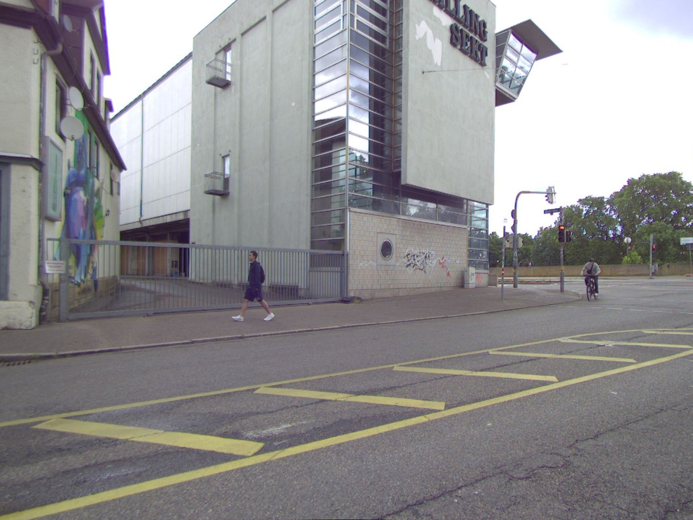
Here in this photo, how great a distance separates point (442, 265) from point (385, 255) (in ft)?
15.5

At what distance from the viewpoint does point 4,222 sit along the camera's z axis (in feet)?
30.7

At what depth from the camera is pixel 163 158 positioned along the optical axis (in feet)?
114

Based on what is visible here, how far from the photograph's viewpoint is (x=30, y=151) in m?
9.80

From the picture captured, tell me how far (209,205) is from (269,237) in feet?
21.3

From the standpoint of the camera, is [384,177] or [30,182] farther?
[384,177]

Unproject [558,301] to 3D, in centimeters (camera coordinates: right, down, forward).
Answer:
(796, 149, 1595)

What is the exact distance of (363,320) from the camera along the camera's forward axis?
11.5m

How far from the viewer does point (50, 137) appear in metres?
11.2

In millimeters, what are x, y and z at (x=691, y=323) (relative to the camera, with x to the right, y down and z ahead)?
(7861, 1401, 9665)

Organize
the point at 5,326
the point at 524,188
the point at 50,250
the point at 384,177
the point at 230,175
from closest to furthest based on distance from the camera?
the point at 5,326 → the point at 50,250 → the point at 384,177 → the point at 230,175 → the point at 524,188

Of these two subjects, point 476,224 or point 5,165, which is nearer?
point 5,165

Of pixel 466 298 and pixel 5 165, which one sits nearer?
pixel 5 165

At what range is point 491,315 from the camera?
12.1 meters

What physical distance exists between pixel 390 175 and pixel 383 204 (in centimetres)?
150

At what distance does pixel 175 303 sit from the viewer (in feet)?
46.3

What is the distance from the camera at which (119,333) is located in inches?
355

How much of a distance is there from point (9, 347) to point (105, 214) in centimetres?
1413

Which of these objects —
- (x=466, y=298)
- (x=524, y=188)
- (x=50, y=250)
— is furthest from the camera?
(x=524, y=188)

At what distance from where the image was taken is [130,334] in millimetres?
8964

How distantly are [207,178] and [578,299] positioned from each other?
2074 centimetres

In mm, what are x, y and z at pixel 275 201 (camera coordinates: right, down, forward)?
(-3472, -2742, 20958)

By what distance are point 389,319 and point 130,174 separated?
37.2 metres
